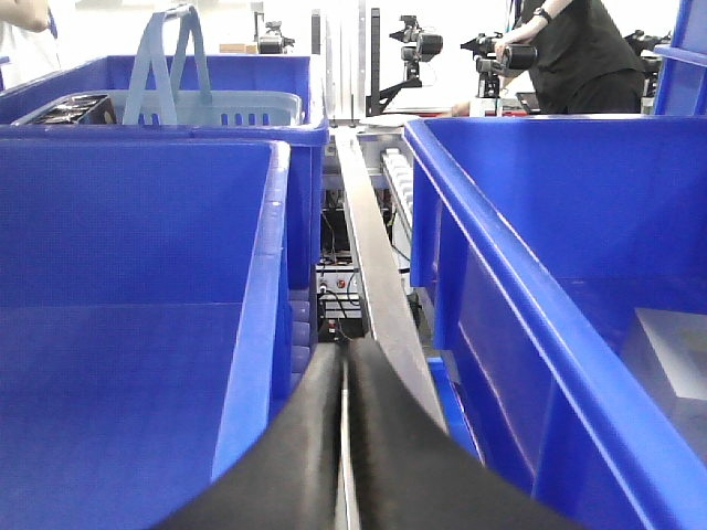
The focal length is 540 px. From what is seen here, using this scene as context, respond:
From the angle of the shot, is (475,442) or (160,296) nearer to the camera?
(475,442)

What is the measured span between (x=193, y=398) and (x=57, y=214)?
0.197 meters

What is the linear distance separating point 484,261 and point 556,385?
0.074 metres

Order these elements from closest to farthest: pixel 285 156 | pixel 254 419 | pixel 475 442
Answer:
pixel 254 419 < pixel 475 442 < pixel 285 156

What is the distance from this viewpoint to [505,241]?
0.885 ft

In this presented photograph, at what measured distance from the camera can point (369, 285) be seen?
1.664 ft

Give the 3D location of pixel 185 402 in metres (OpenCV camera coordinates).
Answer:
(-0.111, 0.115, 0.390)

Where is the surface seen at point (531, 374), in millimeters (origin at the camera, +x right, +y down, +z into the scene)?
(95, 67, 272)

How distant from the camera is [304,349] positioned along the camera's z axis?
1.402 feet

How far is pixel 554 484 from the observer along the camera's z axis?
241 mm

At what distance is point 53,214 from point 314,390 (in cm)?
43.2

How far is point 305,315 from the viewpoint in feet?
1.678

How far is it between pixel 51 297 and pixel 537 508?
0.537 m

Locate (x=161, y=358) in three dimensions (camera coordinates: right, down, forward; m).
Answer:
(-0.143, 0.094, 0.437)

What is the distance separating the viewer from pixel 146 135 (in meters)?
0.453

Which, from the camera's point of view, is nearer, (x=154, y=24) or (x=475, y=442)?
(x=475, y=442)

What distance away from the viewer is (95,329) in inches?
19.30

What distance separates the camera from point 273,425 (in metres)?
0.084

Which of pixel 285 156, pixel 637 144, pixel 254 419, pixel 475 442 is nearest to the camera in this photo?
pixel 254 419

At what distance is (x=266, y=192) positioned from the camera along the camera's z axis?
37.8cm

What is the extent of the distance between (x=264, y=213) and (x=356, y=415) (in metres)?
0.259

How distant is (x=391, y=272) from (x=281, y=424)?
452 millimetres

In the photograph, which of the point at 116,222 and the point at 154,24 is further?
the point at 154,24
